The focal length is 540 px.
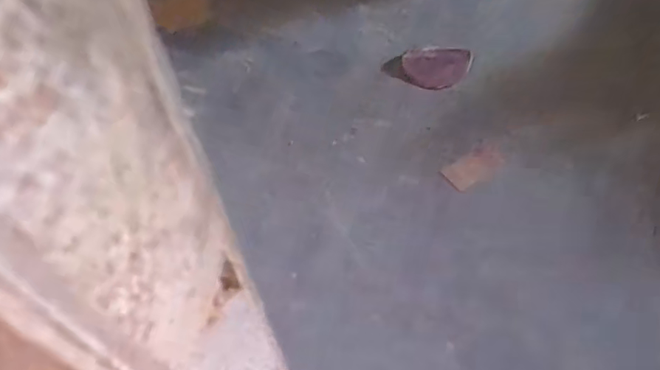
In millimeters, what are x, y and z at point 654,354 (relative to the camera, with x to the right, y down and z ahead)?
(326, 170, 545)

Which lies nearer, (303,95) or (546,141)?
(546,141)

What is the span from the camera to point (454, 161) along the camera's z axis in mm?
695

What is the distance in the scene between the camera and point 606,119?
2.446ft

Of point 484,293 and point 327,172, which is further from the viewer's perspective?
point 327,172

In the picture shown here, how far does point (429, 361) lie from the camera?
54.9 centimetres

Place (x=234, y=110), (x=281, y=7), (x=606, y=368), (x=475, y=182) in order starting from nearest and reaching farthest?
1. (x=606, y=368)
2. (x=475, y=182)
3. (x=234, y=110)
4. (x=281, y=7)

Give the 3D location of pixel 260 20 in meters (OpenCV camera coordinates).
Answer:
(-0.114, -0.271, 0.889)

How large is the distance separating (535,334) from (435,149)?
0.851 feet

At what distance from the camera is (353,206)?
665mm

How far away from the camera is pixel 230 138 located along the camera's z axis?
0.72 metres

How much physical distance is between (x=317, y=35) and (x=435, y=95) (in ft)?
0.74

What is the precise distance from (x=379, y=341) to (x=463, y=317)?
0.307 feet

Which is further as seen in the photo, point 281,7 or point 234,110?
point 281,7

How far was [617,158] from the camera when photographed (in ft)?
2.31

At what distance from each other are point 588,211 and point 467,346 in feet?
0.76

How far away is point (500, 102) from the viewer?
2.461 feet

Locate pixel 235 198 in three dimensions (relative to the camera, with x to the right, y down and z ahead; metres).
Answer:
(-0.116, 0.017, 0.664)

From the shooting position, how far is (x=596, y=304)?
0.58 metres

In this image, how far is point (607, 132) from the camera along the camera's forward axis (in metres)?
0.73

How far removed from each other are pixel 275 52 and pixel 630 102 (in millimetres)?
521

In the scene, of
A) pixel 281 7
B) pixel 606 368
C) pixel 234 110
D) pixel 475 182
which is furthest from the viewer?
pixel 281 7

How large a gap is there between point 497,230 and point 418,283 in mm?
121
